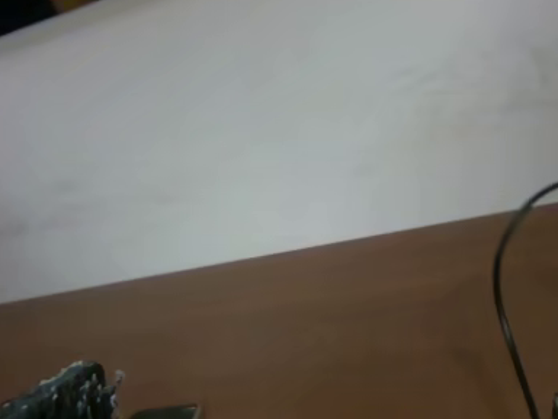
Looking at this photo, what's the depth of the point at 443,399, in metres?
0.345 m or so.
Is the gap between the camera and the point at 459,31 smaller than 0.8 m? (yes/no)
Yes.
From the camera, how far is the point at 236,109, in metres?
0.624 m, roughly.
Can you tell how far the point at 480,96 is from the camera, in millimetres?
About 534 mm from the camera.
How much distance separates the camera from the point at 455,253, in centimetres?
I'd say 53.2 cm.
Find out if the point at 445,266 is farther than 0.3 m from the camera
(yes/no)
Yes.
